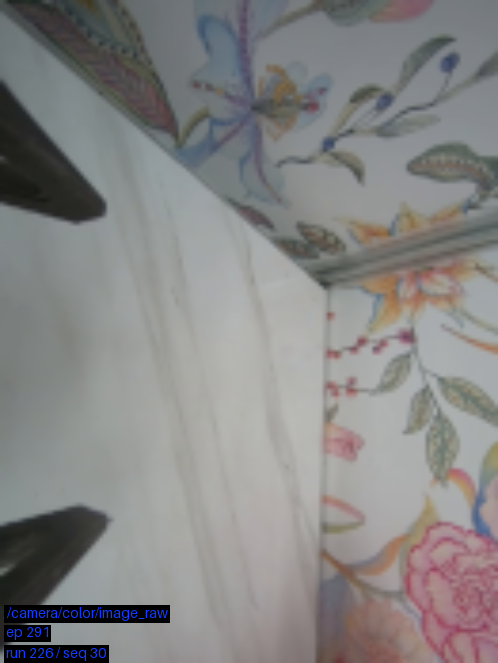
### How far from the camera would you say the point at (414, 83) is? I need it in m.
~0.277 metres

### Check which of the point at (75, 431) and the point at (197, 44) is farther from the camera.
the point at (197, 44)

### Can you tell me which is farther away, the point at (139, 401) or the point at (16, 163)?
the point at (139, 401)

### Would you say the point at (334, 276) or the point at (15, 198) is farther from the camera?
the point at (334, 276)

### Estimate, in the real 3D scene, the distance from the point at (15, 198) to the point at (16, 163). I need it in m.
~0.017 metres

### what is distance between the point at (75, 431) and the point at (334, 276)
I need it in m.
~0.429 metres

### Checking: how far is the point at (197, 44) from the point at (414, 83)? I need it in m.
~0.170 metres

